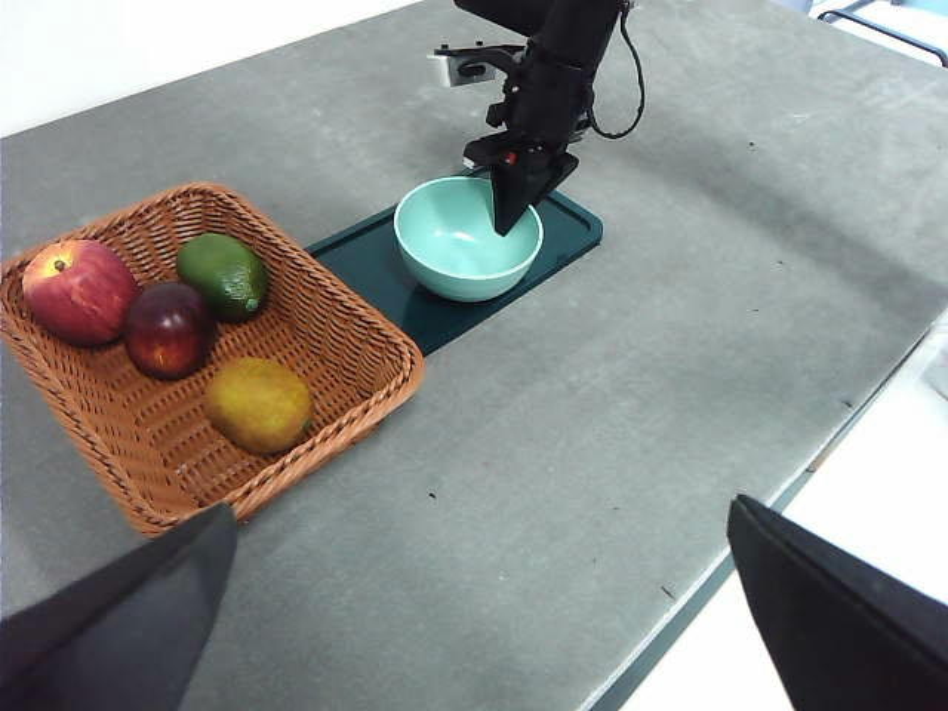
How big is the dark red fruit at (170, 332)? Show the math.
Real span ~ 6.9 cm
Edges: (170, 282), (170, 379)
Apparent span = 379 - 282 = 97 px
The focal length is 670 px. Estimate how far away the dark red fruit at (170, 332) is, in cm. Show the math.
Depth = focal length * real span / apparent span = 670 * 6.9 / 97 = 47.7 cm
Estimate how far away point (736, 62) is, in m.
0.87
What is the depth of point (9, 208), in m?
0.63
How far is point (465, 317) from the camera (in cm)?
55.0
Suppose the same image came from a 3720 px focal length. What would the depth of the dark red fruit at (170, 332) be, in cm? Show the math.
Depth = focal length * real span / apparent span = 3720 * 6.9 / 97 = 264.6 cm
